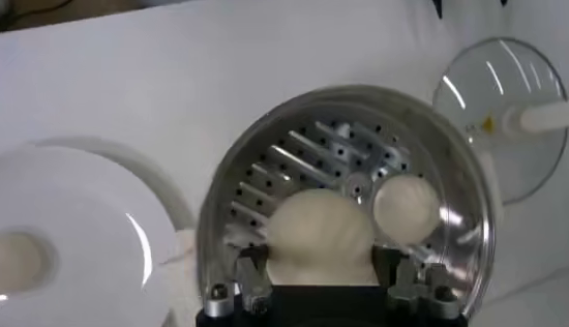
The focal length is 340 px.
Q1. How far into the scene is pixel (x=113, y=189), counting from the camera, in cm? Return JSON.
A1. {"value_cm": 46.4}

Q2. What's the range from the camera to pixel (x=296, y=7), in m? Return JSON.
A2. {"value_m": 0.521}

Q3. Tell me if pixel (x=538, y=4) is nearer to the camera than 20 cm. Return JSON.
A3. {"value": false}

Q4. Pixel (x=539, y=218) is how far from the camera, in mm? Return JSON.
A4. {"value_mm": 611}

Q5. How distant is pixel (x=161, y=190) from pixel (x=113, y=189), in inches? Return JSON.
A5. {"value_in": 2.4}

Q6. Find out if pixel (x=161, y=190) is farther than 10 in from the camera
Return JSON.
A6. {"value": true}

